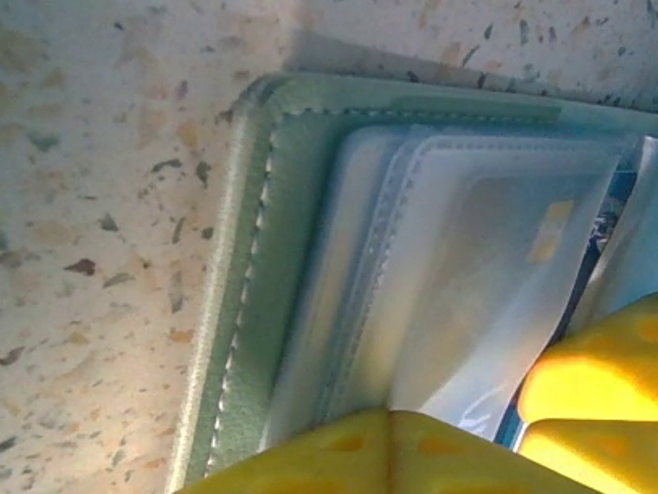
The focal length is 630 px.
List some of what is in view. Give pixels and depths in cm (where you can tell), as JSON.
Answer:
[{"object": "open holder", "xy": [239, 273], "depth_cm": 7.5}, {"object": "clear sleeve", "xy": [462, 267]}]

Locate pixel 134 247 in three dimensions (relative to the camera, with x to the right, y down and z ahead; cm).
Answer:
(-2.0, 0.0, 6.7)

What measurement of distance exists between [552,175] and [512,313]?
0.026 meters

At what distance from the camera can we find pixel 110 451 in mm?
78

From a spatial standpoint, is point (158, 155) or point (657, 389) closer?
point (158, 155)

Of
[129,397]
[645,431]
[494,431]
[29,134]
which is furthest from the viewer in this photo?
[494,431]

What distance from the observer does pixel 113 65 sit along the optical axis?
0.185ft

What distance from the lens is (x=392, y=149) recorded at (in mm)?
73

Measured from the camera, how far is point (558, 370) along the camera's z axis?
12.1cm

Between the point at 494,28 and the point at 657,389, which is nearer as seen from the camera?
the point at 494,28

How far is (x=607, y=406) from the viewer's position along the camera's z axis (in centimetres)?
12.0

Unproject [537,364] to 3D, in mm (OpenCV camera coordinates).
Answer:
(42, 23, 123)

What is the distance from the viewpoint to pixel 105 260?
0.065 m

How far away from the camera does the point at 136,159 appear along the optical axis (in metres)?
0.062

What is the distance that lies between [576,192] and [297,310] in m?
0.054

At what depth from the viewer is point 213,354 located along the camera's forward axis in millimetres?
79

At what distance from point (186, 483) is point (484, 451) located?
0.132 feet
